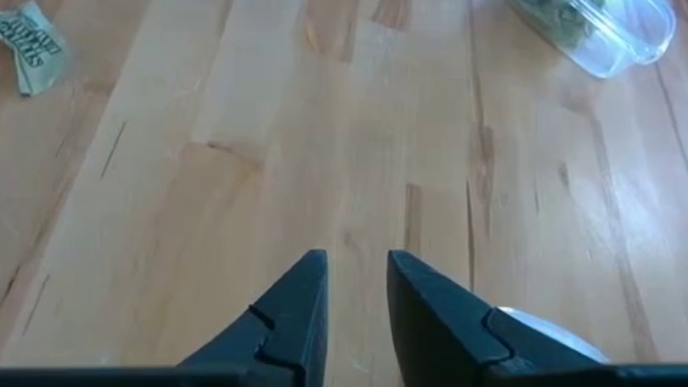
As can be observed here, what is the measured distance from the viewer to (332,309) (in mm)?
240

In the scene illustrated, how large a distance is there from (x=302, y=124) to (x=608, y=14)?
27.8 centimetres

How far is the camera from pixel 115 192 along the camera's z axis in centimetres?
22.4

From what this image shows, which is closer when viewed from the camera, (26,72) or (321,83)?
(26,72)

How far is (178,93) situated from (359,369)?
179 millimetres

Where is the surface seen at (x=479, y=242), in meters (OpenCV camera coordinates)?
(0.084, 0.030, 0.293)

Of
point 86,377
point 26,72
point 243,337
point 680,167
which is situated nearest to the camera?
point 86,377

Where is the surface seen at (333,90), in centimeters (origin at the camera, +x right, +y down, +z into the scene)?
(-0.7, -6.7, 30.3)

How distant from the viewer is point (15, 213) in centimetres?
20.3

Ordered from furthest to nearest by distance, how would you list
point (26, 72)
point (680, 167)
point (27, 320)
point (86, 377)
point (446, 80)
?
1. point (680, 167)
2. point (446, 80)
3. point (26, 72)
4. point (27, 320)
5. point (86, 377)

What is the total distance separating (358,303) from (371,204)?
0.060 meters

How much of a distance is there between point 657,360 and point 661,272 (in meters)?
0.068

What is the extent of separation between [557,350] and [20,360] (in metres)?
0.203

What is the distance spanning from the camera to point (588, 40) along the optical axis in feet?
1.308

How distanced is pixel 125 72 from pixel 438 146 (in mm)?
198

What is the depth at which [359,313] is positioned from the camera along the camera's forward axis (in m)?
0.244

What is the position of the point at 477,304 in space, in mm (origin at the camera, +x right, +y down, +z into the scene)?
(23, 19, 80)

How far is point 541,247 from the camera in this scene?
0.309 meters

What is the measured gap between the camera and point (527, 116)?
14.22 inches

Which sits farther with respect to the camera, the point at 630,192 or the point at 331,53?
the point at 630,192

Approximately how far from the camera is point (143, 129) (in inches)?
9.60

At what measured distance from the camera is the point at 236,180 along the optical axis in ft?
0.823

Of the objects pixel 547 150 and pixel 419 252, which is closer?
pixel 419 252
